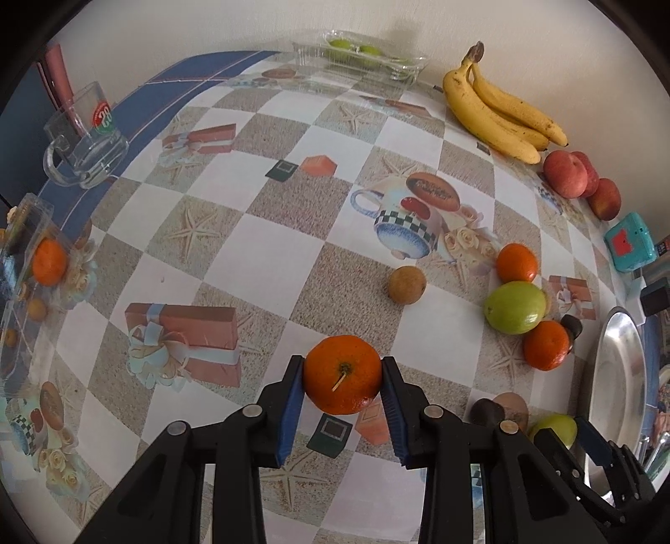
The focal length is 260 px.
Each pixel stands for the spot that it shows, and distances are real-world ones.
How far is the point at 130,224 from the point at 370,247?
207 millimetres

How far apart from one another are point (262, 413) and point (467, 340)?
5.78 inches

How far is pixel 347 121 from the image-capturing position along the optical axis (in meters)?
0.222

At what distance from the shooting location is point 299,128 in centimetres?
21.2

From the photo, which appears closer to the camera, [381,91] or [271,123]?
[271,123]

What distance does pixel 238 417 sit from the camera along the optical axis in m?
0.068

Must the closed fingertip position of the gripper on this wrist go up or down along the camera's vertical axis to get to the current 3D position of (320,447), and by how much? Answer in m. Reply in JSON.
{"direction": "down", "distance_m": 0.054}

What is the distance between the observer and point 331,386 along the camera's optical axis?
0.096m

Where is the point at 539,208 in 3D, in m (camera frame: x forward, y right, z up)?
(0.222, 0.233, 0.101)

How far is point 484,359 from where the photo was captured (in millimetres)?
160

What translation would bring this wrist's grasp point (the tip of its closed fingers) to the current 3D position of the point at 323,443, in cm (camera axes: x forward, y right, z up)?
(0.1, -0.9, -5.2)

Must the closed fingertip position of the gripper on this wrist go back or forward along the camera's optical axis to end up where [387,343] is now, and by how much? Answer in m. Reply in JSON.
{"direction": "forward", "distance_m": 0.026}

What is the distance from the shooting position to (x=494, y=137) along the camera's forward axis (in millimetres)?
234

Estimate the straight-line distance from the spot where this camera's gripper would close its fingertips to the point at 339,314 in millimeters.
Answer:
36

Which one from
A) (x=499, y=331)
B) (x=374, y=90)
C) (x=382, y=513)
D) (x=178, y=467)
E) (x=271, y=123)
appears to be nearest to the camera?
(x=178, y=467)

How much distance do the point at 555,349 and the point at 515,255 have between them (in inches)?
3.11

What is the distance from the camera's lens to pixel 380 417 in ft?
0.462

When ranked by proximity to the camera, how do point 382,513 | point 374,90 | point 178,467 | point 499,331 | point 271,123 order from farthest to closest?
1. point 374,90
2. point 271,123
3. point 499,331
4. point 382,513
5. point 178,467

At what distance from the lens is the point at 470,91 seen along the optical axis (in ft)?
0.758

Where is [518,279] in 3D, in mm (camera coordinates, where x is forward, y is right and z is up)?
(163, 137, 12)

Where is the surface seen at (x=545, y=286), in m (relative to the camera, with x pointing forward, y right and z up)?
(0.188, 0.196, 0.008)

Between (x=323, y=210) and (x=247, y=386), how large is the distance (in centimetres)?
13.2

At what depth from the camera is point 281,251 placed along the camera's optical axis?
0.557ft

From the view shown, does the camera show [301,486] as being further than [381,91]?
No

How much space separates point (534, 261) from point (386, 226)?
0.125 m

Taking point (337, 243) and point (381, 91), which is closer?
point (337, 243)

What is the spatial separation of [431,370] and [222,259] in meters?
0.158
